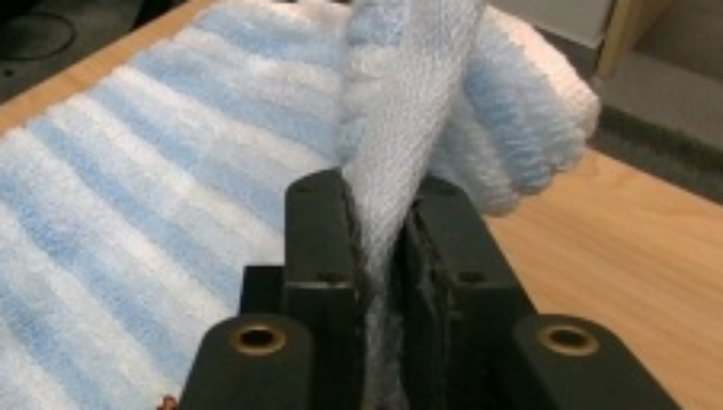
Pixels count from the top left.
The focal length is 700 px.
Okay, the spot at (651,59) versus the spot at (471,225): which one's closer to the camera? the spot at (471,225)
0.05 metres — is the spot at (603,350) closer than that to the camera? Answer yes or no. no
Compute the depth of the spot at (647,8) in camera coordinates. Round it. 1.4 metres
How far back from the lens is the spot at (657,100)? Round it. 1.4 metres
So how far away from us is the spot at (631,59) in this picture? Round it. 1.4 metres
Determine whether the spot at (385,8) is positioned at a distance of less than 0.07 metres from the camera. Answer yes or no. no
